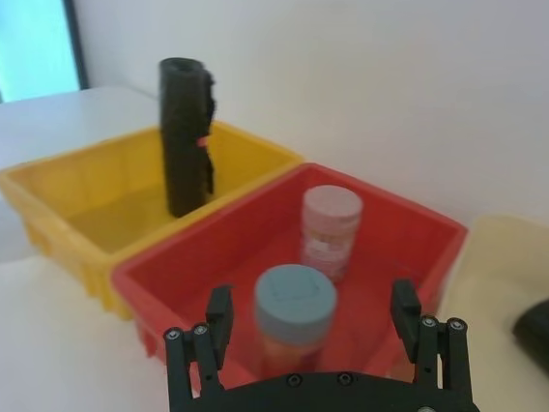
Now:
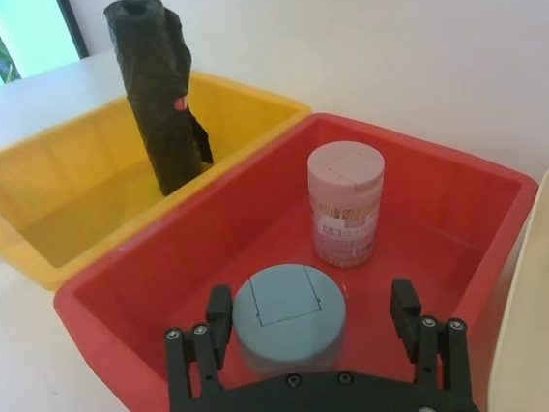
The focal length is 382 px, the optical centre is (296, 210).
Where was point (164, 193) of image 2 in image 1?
[176, 214]
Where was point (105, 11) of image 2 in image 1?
[159, 64]
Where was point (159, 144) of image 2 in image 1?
[178, 172]
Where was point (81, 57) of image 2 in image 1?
[81, 88]
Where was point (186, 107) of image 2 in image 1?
[204, 145]
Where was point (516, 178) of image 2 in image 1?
[454, 225]
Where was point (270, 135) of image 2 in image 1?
[271, 175]
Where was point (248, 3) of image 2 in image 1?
[255, 69]
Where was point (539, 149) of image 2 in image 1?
[472, 208]
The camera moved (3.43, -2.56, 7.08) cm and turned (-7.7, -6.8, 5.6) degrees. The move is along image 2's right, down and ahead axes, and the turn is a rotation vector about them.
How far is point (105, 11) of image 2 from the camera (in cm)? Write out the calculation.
Match in image 1: (159, 64)
Lens distortion: small
Without the rotation = (159, 64) rotated by (7.7, 6.8, -5.6) degrees = (186, 21)
Parallax in x = 186 - 105 = 81 px
Pixels from centre = 186 - 296 = -110 px
Depth = (focal length × move right - pixels from centre × move ahead) / parallax = (382 × 3.43 - (-110) × 7.08) / 81 = (1310.26 - (-778.8)) / 81 = 2089.06 / 81 = 25.8 cm
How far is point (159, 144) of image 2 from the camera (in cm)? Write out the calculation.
Match in image 1: (178, 172)
Lens distortion: small
Without the rotation = (178, 172) rotated by (7.7, 6.8, -5.6) degrees = (219, 131)
Parallax in x = 219 - 159 = 60 px
Pixels from centre = 219 - 296 = -77 px
Depth = (focal length × move right - pixels from centre × move ahead) / parallax = (382 × 3.43 - (-77) × 7.08) / 60 = (1310.26 - (-545.16)) / 60 = 1855.42 / 60 = 30.9 cm
